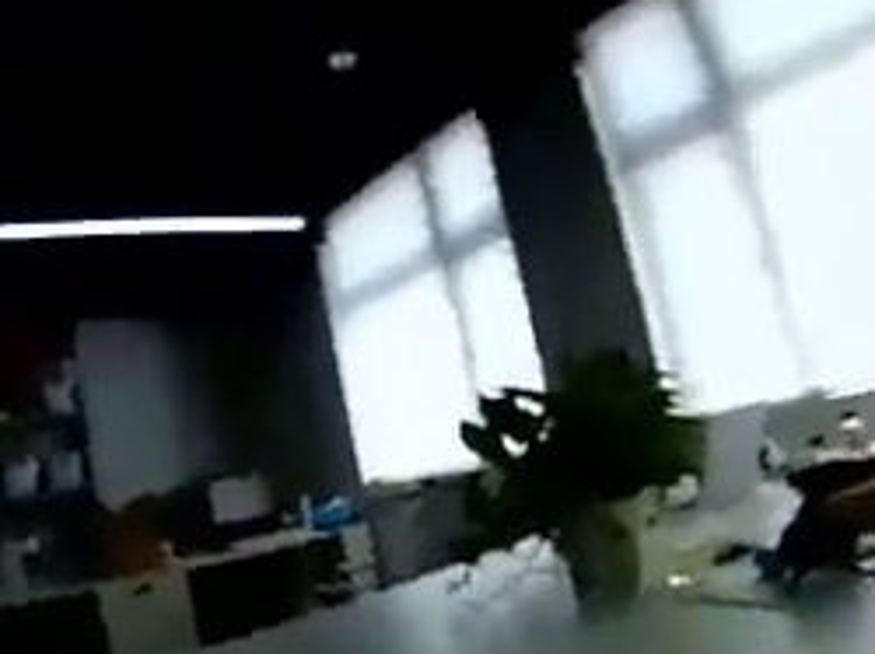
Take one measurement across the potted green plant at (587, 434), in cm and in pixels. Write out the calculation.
Real span ≈ 31.7 cm
Opposite edges: (537, 536), (628, 354)
Span in the image = √((628 − 537)² + (536 − 354)²) = 203 px
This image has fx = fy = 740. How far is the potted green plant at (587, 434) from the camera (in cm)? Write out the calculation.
Distance = focal length × real span ÷ span in the image = 740 × 31.7 ÷ 203 = 115.6 cm
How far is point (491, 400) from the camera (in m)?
1.173
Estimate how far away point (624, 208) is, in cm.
289.2
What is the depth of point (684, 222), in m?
2.690
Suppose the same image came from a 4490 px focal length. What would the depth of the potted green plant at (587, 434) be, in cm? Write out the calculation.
Distance = focal length × real span ÷ span in the image = 4490 × 31.7 ÷ 203 = 701.1 cm
